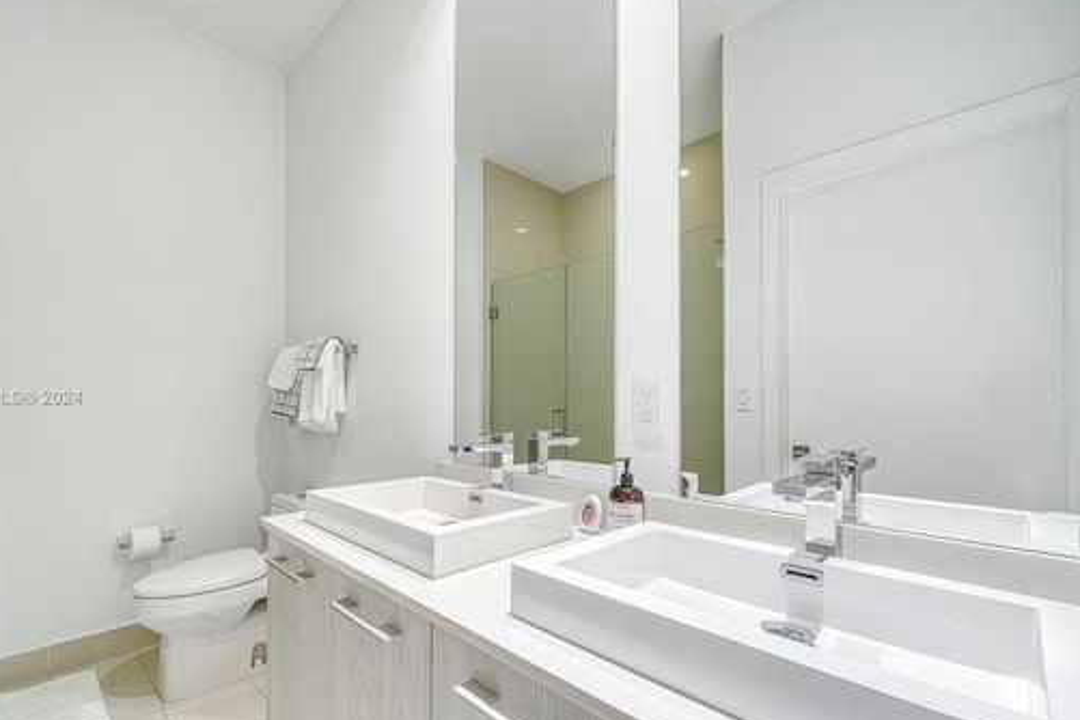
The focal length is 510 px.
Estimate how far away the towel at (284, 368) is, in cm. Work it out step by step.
Endpoints: (294, 345), (276, 391)
Physical size ≈ 21.6 cm
Size in the image = √((294 - 276)² + (391 - 345)²) = 49 px
Depth = focal length × physical size / size in the image = 510 × 21.6 / 49 = 224.8 cm
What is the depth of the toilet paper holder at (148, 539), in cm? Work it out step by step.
Endpoints: (115, 548), (175, 531)
Physical size ≈ 25.3 cm
Size in the image = √((175 - 115)² + (548 - 531)²) = 62 px
Depth = focal length × physical size / size in the image = 510 × 25.3 / 62 = 208.1 cm
